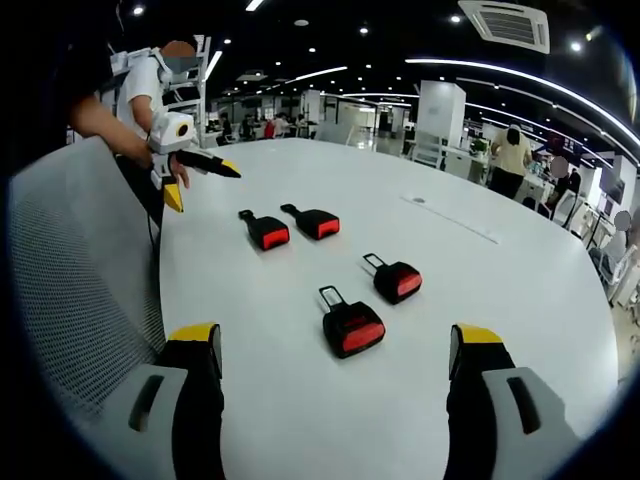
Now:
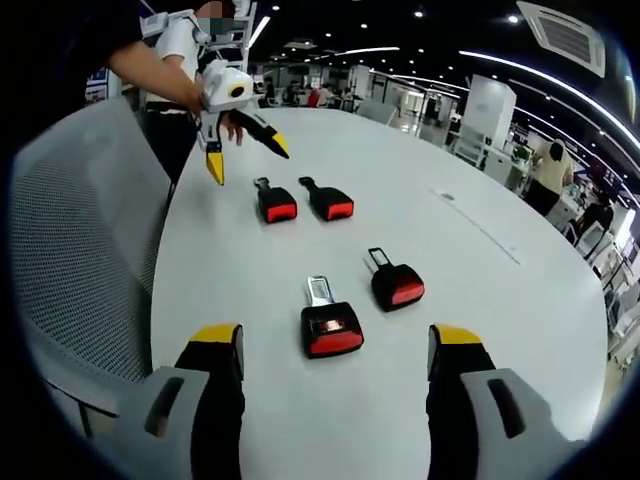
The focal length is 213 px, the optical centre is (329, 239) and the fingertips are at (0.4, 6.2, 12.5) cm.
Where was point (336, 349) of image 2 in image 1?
[364, 343]
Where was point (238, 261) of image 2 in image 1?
[246, 287]
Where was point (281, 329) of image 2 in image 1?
[307, 337]
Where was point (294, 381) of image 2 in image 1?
[330, 380]
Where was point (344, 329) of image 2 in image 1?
[367, 323]
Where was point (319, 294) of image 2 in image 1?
[332, 301]
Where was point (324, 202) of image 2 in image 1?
[313, 223]
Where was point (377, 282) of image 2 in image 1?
[379, 281]
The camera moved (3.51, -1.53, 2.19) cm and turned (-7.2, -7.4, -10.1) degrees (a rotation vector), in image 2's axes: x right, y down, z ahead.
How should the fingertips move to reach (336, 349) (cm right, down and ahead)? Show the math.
In image 1: (364, 343)
Lens distortion: small
Without the rotation = (364, 343) rotated by (7.2, 7.4, 10.1) degrees = (374, 320)
Shift in x = 374 - 336 = 38 px
Pixels from centre = 374 - 329 = 45 px
Depth = (focal length * move right - pixels from centre * move ahead) / shift = (213 * 3.51 - 45 * 2.19) / 38 = (747.63 - 98.55) / 38 = 649.08 / 38 = 17.1 cm
Right of the camera ≈ 0.6 cm
Down from the camera ≈ 9.9 cm
From the fingertips = (right, down, depth) - fingertips = (0.6, 9.9, 17.1) - (0.4, 6.2, 12.5) = (0.2, 3.7, 4.6) cm
Would closing now pinch that exact spot? no
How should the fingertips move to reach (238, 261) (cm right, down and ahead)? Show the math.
In image 1: (246, 287)
Lens distortion: small
Without the rotation = (246, 287) rotated by (7.2, 7.4, 10.1) degrees = (273, 246)
Shift in x = 273 - 238 = 35 px
Pixels from centre = 273 - 329 = -56 px
Depth = (focal length * move right - pixels from centre * move ahead) / shift = (213 * 3.51 - (-56) * 2.19) / 35 = (747.63 - (-122.64)) / 35 = 870.27 / 35 = 24.9 cm
Right of the camera ≈ -11.4 cm
Down from the camera ≈ 2.8 cm
From the fingertips = (right, down, depth) - fingertips = (-11.4, 2.8, 24.9) - (0.4, 6.2, 12.5) = (-11.8, -3.4, 12.4) cm
Would closing now pinch that exact spot? no
